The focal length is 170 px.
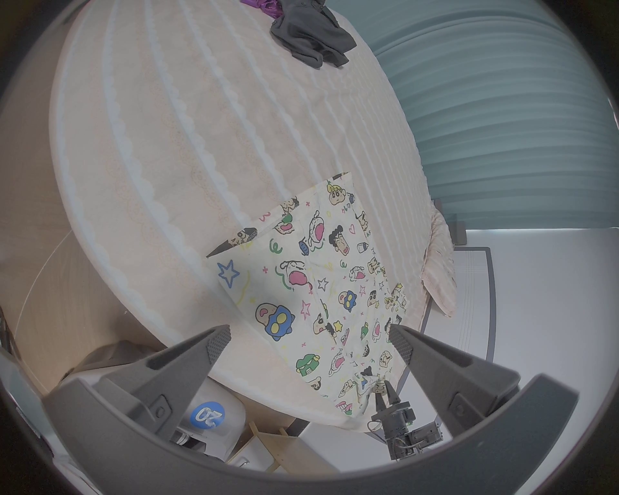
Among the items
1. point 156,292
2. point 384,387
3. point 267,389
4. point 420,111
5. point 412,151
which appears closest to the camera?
point 156,292

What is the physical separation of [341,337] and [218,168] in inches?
13.68

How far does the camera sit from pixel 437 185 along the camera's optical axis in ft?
4.061

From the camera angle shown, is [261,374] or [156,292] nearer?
[156,292]

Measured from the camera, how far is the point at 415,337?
2.65 inches

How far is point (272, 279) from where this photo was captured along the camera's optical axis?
196mm

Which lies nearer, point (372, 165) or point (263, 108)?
point (263, 108)

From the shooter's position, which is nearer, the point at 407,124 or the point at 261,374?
the point at 261,374

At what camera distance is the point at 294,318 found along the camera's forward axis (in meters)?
0.210

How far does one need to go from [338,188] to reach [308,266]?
17.5 centimetres

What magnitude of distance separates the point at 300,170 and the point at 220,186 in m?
0.130

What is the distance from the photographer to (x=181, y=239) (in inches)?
5.86

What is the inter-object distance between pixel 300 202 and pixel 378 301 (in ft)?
1.131

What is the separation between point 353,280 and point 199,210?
301 mm

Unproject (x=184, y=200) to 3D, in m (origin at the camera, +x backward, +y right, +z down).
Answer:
(-0.151, -0.132, -0.050)

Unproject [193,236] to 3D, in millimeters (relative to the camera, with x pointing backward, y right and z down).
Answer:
(-158, -123, -11)

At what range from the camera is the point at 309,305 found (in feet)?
0.764

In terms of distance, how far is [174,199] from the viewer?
143mm

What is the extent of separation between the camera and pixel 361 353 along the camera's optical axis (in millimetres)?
358

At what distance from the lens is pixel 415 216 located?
69.3cm

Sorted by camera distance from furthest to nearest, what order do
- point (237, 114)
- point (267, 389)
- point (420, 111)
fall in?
point (420, 111) > point (267, 389) > point (237, 114)

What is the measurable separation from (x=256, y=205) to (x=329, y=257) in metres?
0.154

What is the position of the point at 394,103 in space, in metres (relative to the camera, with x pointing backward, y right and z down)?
(-0.689, 0.484, -0.808)
